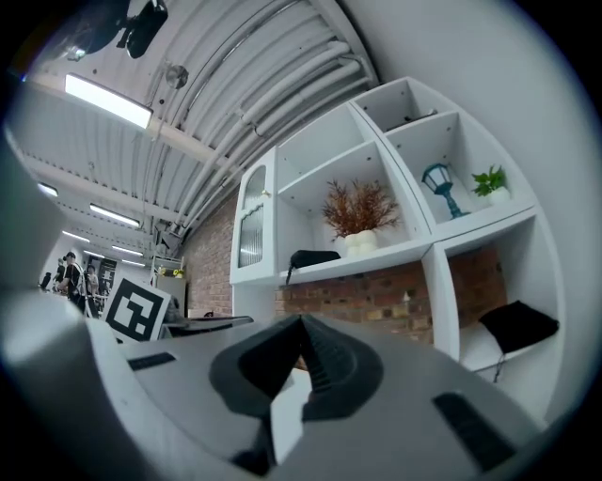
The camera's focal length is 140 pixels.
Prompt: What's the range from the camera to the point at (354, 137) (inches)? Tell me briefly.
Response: The point at (354, 137) is at a depth of 23.0 inches.

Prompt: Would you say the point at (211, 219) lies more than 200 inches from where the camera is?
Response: no

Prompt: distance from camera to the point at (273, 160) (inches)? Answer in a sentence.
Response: The distance between the camera and the point at (273, 160) comes out to 23.7 inches.

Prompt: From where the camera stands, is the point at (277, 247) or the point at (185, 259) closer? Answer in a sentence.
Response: Between the point at (277, 247) and the point at (185, 259), the lens is nearest to the point at (277, 247).

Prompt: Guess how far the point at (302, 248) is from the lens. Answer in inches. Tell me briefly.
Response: The point at (302, 248) is at a depth of 22.5 inches.

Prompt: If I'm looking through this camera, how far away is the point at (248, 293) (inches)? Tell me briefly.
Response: The depth of the point at (248, 293) is 24.1 inches.

